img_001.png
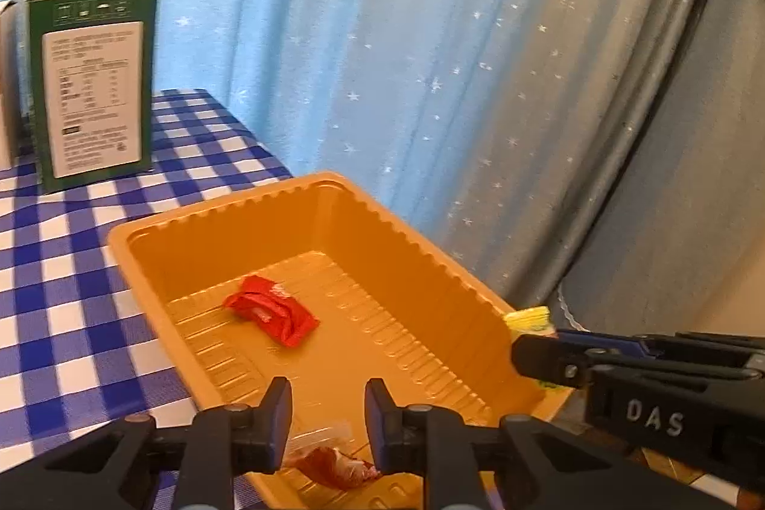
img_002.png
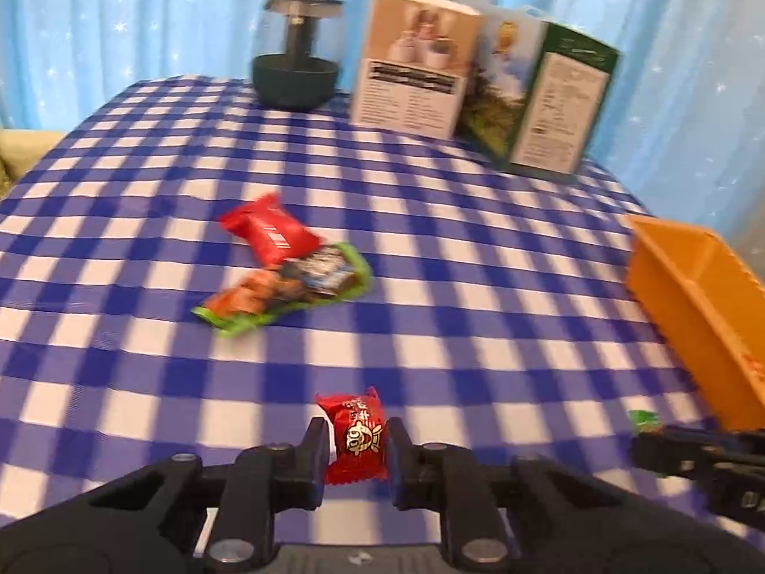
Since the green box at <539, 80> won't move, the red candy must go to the right in the image to meet it.
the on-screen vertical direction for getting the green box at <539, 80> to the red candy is down
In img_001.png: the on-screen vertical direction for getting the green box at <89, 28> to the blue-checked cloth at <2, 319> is down
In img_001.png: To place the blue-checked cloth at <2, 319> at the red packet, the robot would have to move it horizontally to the right in the image.
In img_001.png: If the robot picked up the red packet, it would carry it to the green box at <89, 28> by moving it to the left in the frame.
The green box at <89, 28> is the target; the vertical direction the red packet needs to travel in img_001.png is up.
